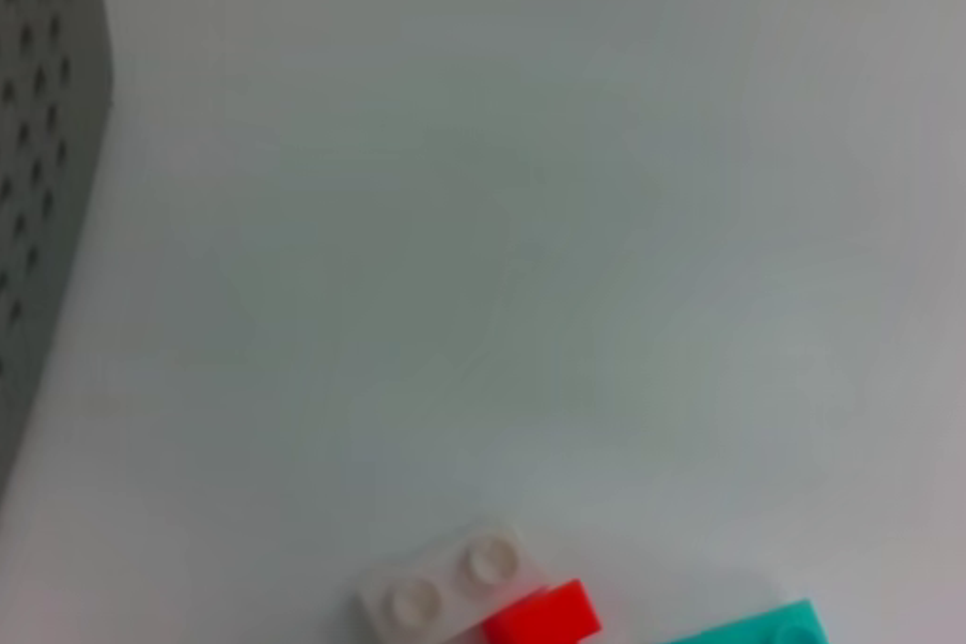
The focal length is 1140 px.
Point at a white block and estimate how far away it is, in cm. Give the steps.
Location: (431, 598)
Opposite edges: (373, 628), (519, 542)
Span in pixels = √((519 - 373)² + (628 - 542)²) = 169 px
Actual span ≈ 2.9 cm
Depth = focal length · actual span / span in pixels = 1140 · 2.9 / 169 = 19.6 cm
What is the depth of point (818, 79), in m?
0.260
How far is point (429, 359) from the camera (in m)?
0.223
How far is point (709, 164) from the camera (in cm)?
24.8
